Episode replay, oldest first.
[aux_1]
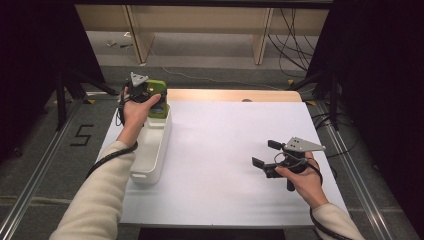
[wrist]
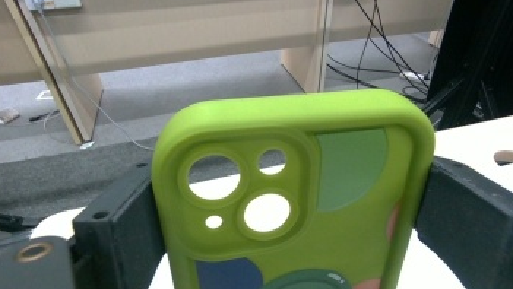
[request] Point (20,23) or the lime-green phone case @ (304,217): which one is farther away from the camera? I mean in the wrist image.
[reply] Point (20,23).
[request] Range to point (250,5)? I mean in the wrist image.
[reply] Maybe 54.5 inches.
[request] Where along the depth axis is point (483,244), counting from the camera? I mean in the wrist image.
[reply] 2.8 inches or so.
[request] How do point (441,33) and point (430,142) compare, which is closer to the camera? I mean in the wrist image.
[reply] It looks like point (430,142) is nearer.
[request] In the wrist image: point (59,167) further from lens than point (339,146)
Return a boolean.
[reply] true
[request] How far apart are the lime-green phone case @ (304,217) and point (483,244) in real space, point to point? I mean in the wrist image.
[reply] The distance is about 1.7 inches.
